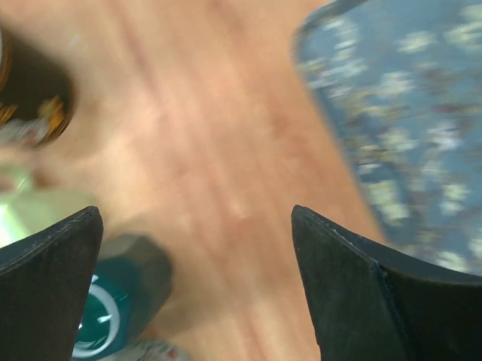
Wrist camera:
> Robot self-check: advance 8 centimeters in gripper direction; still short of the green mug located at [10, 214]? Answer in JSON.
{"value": false}
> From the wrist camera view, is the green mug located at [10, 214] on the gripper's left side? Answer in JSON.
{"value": true}
